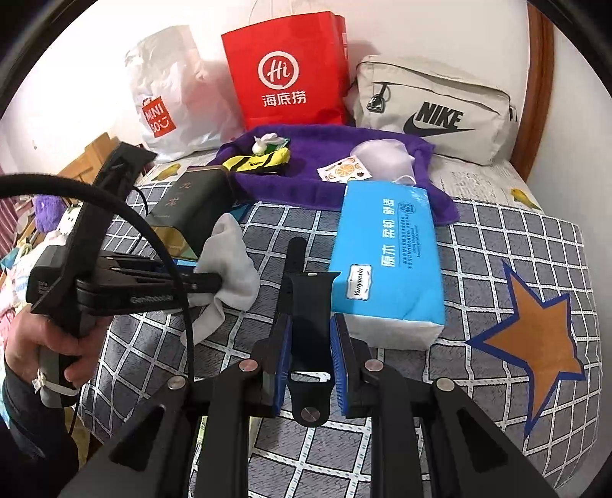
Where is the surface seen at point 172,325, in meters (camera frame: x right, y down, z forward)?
(-0.145, 0.067, 0.210)

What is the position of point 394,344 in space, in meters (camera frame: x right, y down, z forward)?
(0.065, 0.065, 0.168)

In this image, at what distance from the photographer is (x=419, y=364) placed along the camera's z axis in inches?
6.46

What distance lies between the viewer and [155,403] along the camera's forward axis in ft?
0.17

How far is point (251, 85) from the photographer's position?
0.38 metres

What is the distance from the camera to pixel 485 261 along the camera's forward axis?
21.8 centimetres

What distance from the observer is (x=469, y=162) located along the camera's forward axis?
1.199 feet

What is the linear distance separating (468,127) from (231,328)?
1.615 ft

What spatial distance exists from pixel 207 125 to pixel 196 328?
0.44m

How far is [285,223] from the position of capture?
0.29m

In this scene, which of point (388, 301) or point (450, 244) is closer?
point (388, 301)

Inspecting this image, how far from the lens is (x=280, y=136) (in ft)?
1.43

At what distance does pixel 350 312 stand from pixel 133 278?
5.68 inches

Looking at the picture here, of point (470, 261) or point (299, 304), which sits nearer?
point (299, 304)

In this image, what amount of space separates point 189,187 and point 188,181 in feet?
0.07

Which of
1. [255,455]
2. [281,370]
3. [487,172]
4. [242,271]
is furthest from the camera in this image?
[487,172]

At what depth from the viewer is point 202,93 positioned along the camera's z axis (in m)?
0.37
